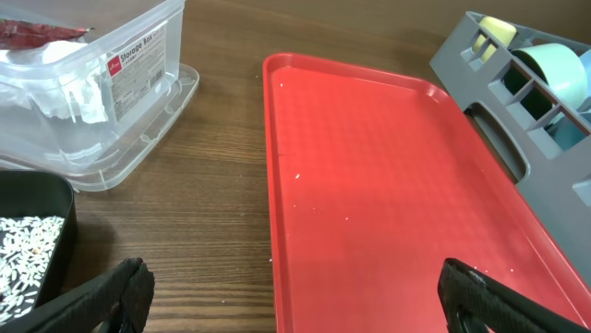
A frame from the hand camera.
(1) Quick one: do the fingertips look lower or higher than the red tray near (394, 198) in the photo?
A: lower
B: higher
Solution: A
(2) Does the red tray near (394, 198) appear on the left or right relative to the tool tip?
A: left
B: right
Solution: B
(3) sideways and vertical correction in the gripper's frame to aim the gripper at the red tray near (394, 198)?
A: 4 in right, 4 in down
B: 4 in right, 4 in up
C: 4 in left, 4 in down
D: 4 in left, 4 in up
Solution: A
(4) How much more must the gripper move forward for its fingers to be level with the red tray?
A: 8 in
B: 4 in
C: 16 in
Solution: A
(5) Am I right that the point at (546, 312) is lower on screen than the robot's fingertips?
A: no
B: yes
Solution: B
